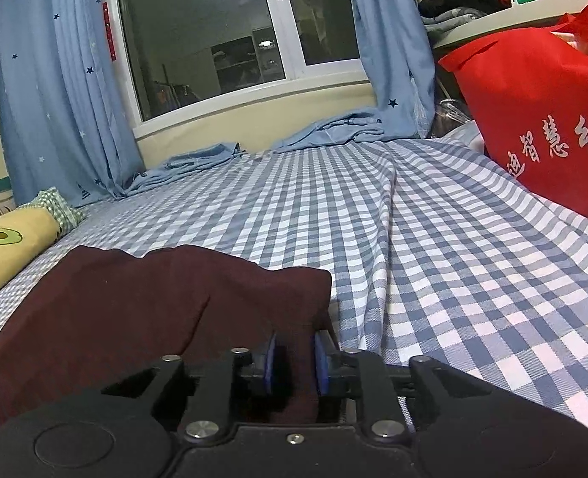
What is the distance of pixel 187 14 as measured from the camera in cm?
122.7

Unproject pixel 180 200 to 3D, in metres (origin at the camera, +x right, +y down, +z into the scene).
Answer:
(-0.310, -0.107, 0.822)

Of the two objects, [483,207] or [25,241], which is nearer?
[483,207]

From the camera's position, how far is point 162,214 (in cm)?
72.7

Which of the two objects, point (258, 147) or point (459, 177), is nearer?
point (459, 177)

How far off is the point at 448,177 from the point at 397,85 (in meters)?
0.668

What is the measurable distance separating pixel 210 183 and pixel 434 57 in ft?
3.080

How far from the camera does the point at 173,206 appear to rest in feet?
2.568

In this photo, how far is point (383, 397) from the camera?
0.065 m

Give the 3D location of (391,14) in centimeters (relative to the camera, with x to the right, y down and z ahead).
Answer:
(35.3, -84.3, 91.3)

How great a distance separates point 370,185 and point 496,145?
9.63 inches

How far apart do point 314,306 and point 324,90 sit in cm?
130.3

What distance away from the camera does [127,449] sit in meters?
0.042

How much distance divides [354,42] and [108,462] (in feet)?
5.166

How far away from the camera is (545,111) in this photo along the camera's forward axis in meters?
0.268

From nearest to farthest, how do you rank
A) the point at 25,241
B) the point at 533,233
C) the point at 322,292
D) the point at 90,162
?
the point at 322,292, the point at 533,233, the point at 25,241, the point at 90,162

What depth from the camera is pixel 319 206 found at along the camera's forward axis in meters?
0.515

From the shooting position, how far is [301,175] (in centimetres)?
75.1

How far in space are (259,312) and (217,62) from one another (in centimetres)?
150.8

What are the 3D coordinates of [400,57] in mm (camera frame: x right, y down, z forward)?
(378, -660, 957)

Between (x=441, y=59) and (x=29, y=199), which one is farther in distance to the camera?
(x=29, y=199)

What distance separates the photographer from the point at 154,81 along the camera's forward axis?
135.8 centimetres

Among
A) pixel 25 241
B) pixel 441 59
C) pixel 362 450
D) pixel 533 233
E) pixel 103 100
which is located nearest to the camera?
pixel 362 450
